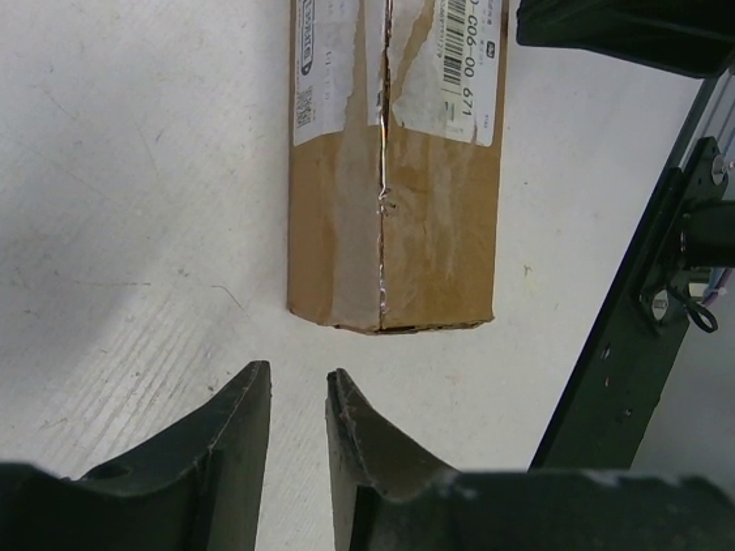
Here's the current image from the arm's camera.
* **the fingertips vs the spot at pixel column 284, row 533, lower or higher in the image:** Higher
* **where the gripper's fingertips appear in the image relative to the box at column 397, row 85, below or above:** Below
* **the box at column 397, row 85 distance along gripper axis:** 11 cm
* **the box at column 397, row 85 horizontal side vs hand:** Right
